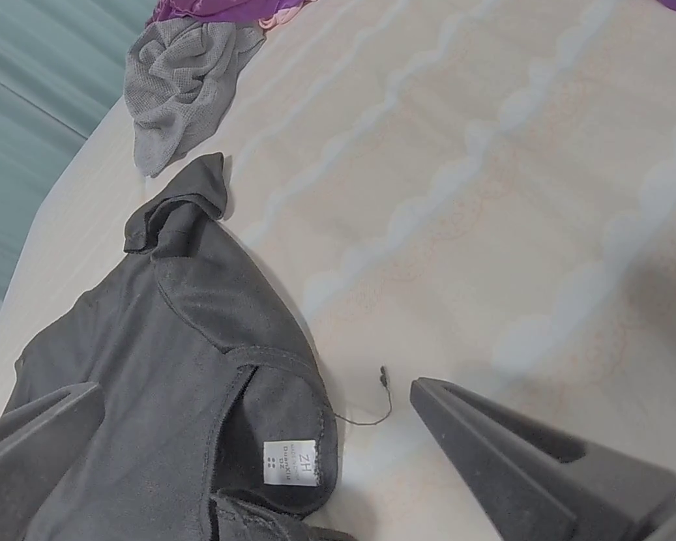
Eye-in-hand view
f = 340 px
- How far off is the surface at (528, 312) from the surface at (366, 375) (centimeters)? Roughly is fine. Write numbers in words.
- seven centimetres
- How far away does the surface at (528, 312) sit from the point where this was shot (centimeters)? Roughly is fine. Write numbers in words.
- twelve centimetres
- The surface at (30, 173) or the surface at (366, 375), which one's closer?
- the surface at (366, 375)
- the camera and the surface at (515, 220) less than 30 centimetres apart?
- yep
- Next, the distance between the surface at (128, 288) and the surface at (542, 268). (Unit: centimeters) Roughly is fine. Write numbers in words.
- thirty centimetres
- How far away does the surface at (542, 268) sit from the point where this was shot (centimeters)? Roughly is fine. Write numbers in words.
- twelve centimetres
